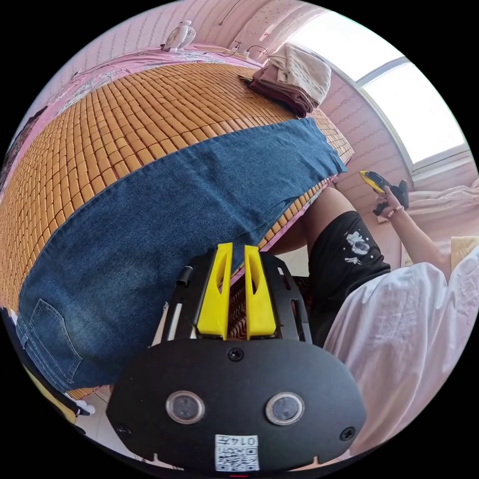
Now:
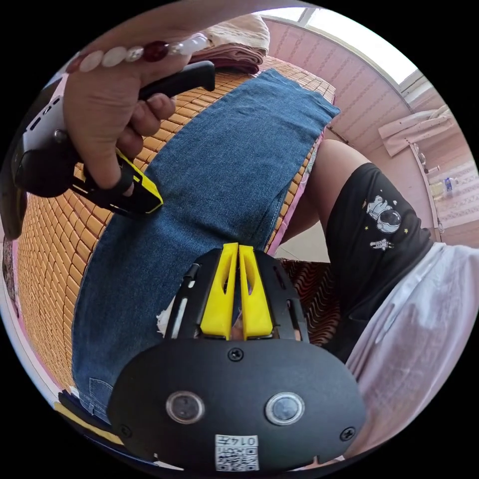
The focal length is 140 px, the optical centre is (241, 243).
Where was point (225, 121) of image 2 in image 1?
[267, 141]
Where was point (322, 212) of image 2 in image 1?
[311, 236]
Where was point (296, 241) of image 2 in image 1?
hidden
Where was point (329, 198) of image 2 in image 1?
[318, 225]
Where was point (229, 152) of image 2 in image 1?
[264, 162]
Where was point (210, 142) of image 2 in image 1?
[253, 150]
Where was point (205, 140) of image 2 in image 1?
[251, 147]
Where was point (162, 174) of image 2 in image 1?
[215, 152]
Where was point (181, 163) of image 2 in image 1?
[230, 152]
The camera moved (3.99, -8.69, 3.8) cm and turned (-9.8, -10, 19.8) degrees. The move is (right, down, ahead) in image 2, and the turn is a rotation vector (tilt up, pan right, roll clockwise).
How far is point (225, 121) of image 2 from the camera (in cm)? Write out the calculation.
In image 1: (267, 141)
Lens distortion: too large to triangulate
Depth by eye: about 19.4 cm
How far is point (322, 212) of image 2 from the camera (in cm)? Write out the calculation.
In image 1: (311, 236)
Lens distortion: too large to triangulate
Depth by eye: about 28.1 cm
